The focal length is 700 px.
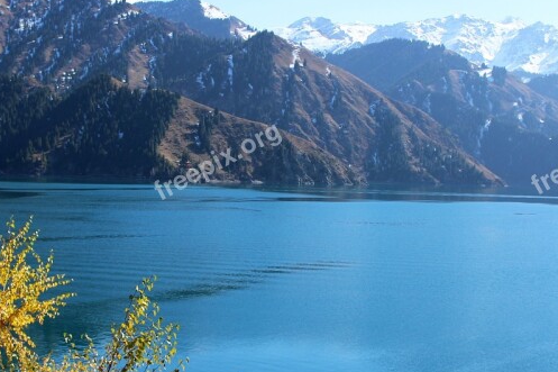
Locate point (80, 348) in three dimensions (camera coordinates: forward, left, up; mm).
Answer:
(65071, 18867, -15451)

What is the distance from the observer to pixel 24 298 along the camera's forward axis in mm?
24565

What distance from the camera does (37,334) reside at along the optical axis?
7230 cm

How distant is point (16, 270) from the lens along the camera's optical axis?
25.1 metres

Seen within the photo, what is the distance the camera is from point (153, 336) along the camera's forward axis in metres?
22.4

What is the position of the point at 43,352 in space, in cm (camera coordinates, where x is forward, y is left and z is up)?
(6458, 2227, -1570)

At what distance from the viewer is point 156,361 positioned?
24.4 metres

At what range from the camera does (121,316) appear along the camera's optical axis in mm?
78827

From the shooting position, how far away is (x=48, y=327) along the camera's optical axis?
246ft

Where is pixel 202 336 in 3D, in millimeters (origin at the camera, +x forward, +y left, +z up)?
(75613, 8369, -16443)

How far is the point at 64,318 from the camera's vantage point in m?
77.9

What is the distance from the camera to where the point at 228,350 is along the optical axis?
233 ft
